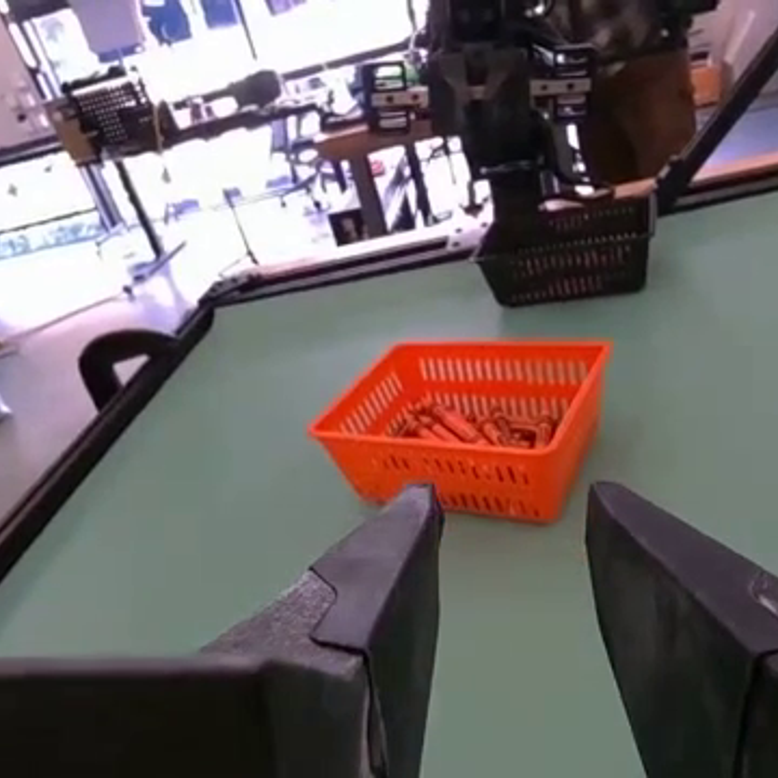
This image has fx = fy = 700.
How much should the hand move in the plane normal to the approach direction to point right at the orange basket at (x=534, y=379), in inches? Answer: It's 1.7 in right and 3.4 in down in the gripper's frame.
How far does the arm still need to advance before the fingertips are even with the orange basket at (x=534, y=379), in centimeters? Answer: 32.1 cm in the pointing direction.
